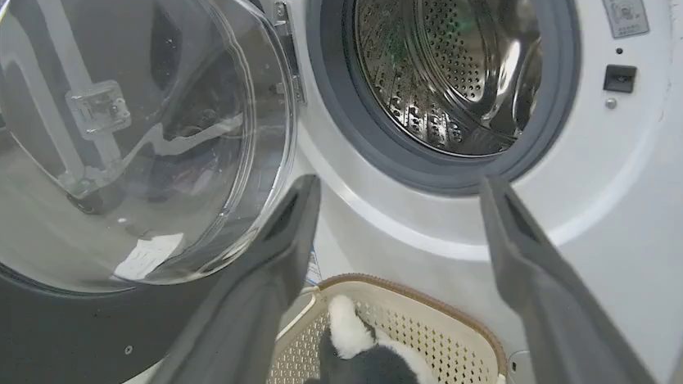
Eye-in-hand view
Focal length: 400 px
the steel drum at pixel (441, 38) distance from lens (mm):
767
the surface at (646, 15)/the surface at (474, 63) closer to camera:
surface at (646, 15)
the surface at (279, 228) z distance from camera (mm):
97
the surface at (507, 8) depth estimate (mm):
670
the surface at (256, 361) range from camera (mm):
76
